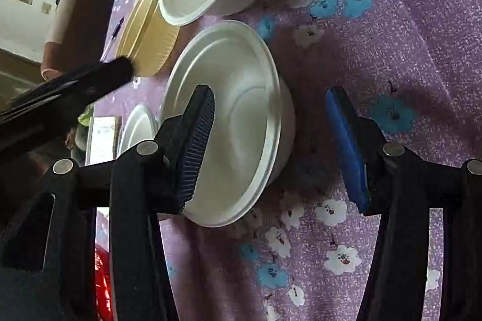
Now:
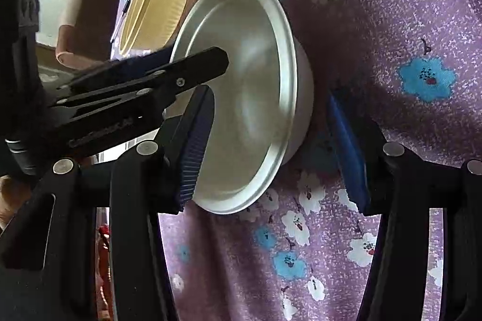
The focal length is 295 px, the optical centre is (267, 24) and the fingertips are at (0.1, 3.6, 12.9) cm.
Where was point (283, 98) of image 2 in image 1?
[270, 126]
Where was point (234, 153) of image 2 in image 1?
[223, 175]
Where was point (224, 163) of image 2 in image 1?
[214, 183]
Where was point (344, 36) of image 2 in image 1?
[322, 76]
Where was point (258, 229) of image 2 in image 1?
[243, 245]
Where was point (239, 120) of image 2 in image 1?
[227, 148]
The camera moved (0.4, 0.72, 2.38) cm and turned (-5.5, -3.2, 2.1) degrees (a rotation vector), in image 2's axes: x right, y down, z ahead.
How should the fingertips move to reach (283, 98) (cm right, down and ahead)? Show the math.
Same point in image 1: (270, 126)
Lens distortion: small
Corrected for the turn = (270, 126) rotated by (5.5, 3.2, -2.1) degrees = (289, 95)
Disparity in x = 289 - 283 = 6 px, too small to triangulate
Depth: about 11.8 cm
Right of the camera = (x - centre x) * depth / focal length = (283 - 267) * 11.8 / 295 = 0.6 cm
Down from the camera = (y - centre y) * depth / focal length = (98 - 24) * 11.8 / 295 = 3.0 cm
From the fingertips = (right, down, depth) - fingertips = (0.6, 3.0, 11.8) - (0.1, 3.6, 12.9) = (0.5, -0.6, -1.1) cm
Would the fingertips close on that exact spot? yes
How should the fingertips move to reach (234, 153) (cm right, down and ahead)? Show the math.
Same point in image 1: (223, 175)
Lens distortion: too large to triangulate
Depth: about 17.5 cm
Right of the camera: about -2.1 cm
Down from the camera: about 8.3 cm
From the fingertips = (right, down, depth) - fingertips = (-2.1, 8.3, 17.5) - (0.1, 3.6, 12.9) = (-2.2, 4.7, 4.6) cm
Would the fingertips close on that exact spot? no
